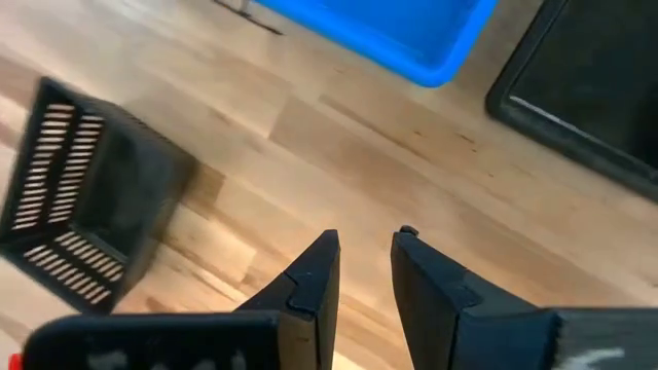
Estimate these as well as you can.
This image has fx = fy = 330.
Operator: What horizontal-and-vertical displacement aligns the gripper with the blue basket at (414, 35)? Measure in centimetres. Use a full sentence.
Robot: To center the blue basket at (414, 35) on the tool axis, the gripper moves 4.1 cm right and 7.2 cm up.
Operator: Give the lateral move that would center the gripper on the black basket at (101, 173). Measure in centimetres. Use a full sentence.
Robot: The sideways correction needed to align the end effector with the black basket at (101, 173) is 21.5 cm left.
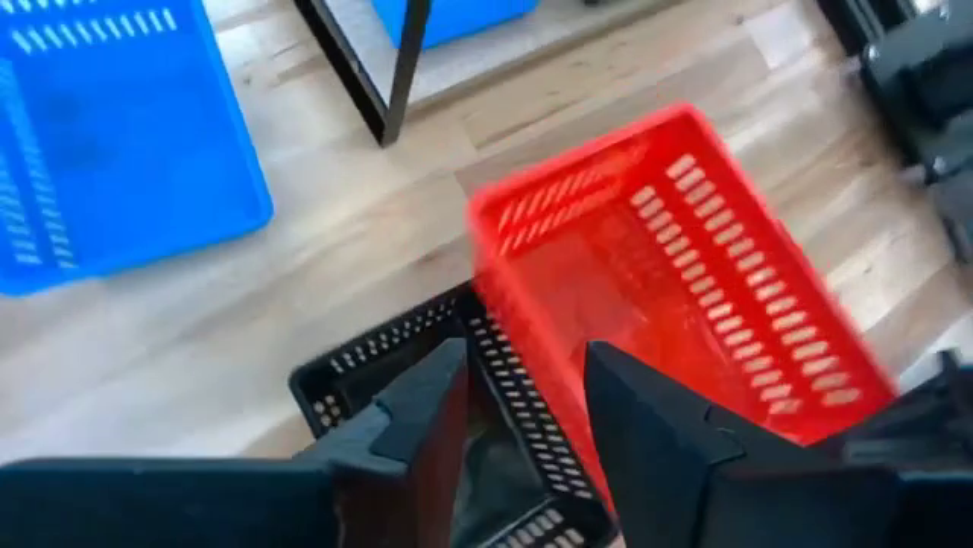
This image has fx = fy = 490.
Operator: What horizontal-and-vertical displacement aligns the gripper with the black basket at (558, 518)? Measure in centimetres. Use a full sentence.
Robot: To center the black basket at (558, 518) on the tool axis, the gripper moves 2.9 cm right and 17.2 cm down.
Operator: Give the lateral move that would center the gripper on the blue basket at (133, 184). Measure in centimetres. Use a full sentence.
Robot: The sideways correction needed to align the end effector with the blue basket at (133, 184) is 21.0 cm left.
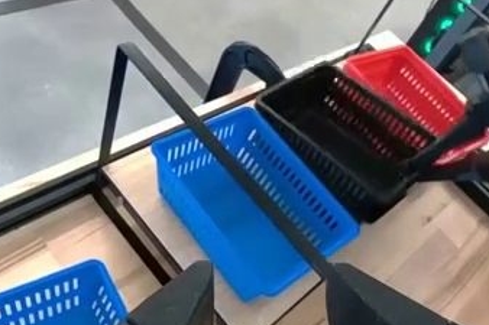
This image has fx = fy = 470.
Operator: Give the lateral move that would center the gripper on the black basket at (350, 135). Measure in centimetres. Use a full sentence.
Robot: The sideways correction needed to align the end effector with the black basket is 11.5 cm right.
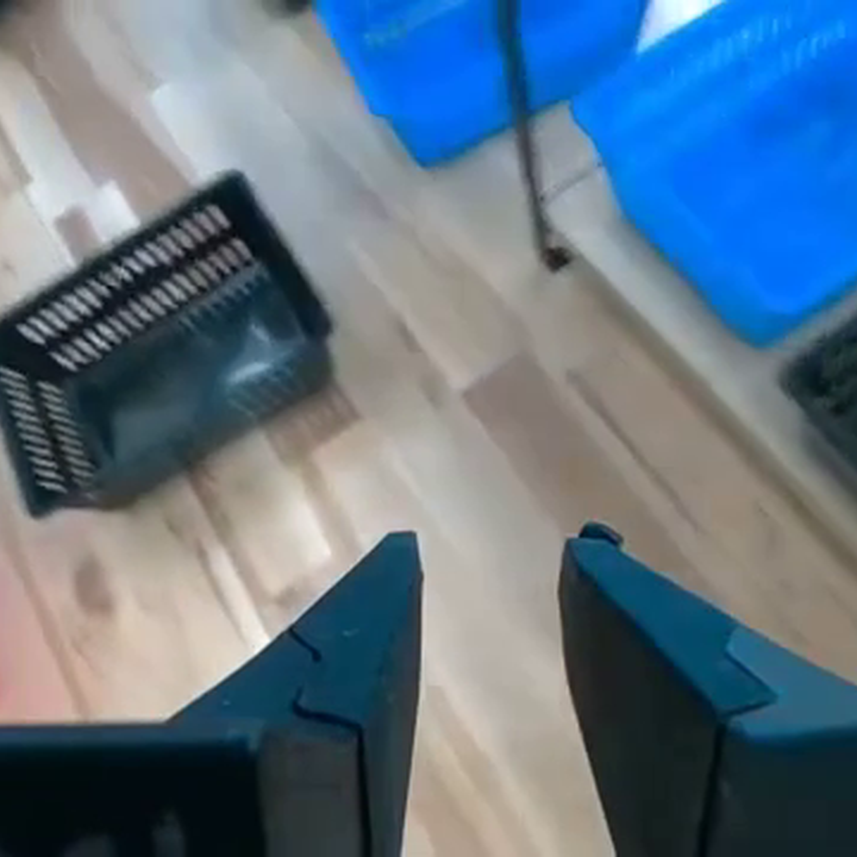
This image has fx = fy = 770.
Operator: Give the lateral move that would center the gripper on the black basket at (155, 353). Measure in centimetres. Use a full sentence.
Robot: The sideways correction needed to align the end effector with the black basket at (155, 353) is 15.1 cm left.
